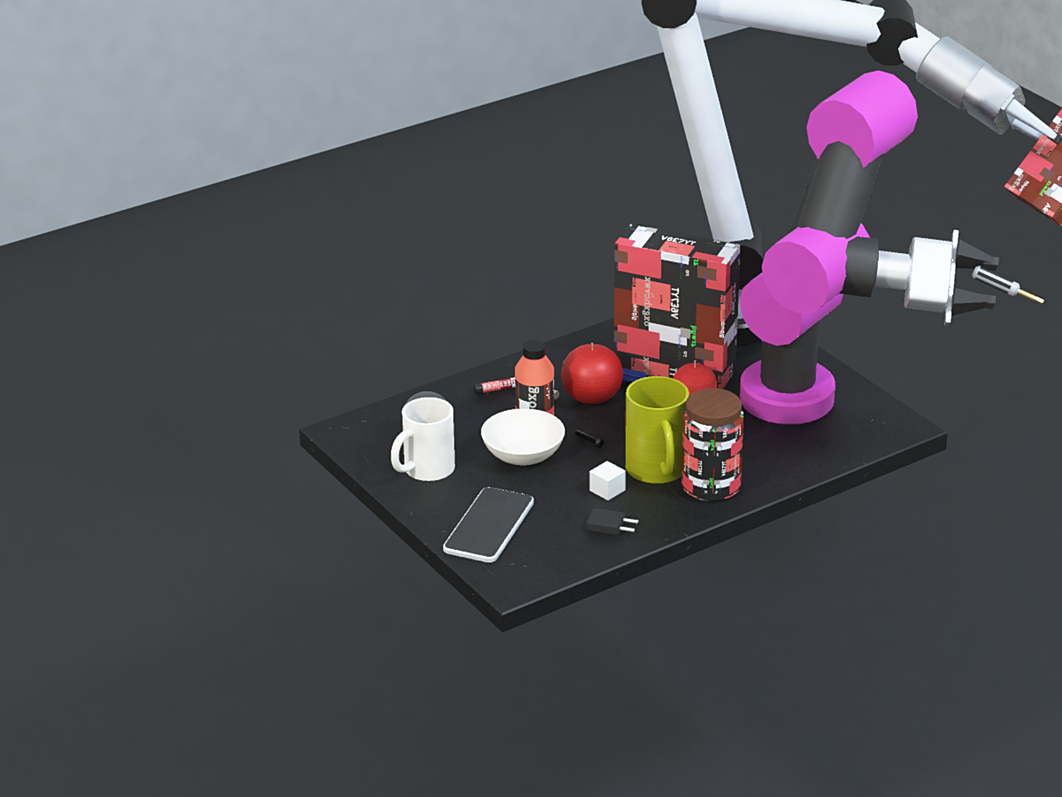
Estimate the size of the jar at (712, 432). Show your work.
Physical size ≈ 14.4 cm
Edges: (711, 500), (714, 388)
Size in the image = √((714 - 711)² + (500 - 388)²) = 112 px
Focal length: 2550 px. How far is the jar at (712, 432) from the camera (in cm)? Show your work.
Depth = focal length × physical size / size in the image = 2550 × 14.4 / 112 = 327.9 cm
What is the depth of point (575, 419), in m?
3.43
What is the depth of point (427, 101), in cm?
577.8
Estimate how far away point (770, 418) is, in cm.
341.3
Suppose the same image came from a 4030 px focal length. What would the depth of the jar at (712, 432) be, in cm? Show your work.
Depth = focal length × physical size / size in the image = 4030 × 14.4 / 112 = 518.1 cm
